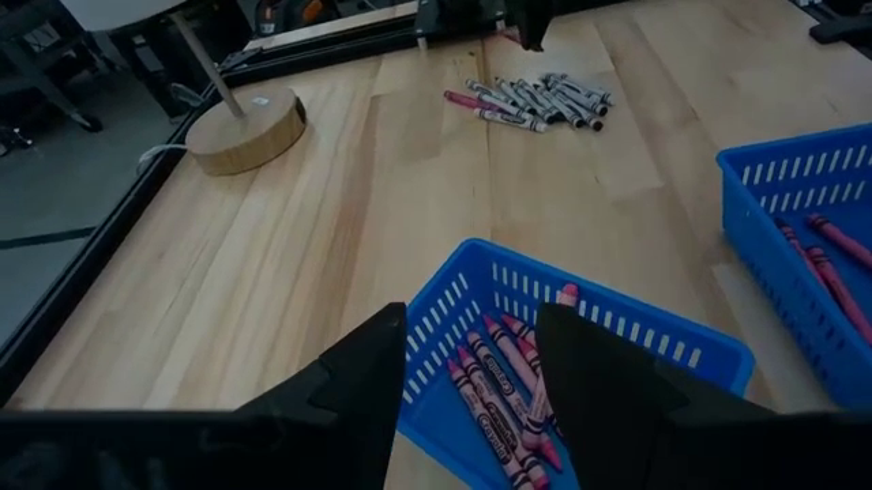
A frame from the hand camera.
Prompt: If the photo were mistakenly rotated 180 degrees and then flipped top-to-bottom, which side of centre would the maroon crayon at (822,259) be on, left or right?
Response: left

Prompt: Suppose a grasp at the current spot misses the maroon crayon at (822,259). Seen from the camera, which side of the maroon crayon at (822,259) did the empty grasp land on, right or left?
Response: left

